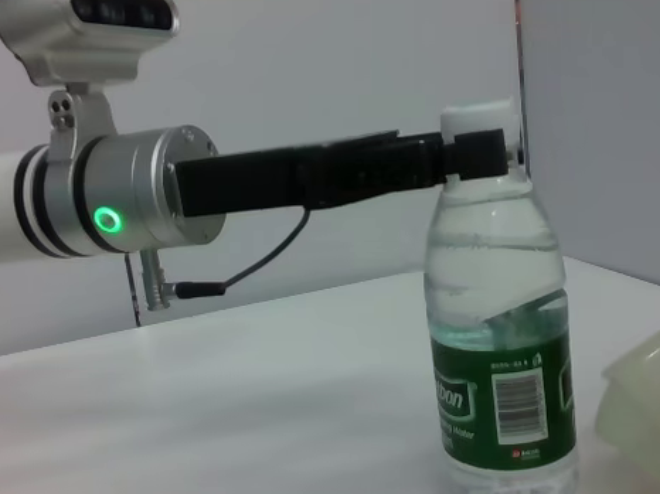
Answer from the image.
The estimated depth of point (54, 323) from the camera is 78 cm.
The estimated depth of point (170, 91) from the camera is 76 cm.
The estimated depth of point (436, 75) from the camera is 83 cm.
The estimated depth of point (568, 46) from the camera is 77 cm.
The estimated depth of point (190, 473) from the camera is 48 cm.
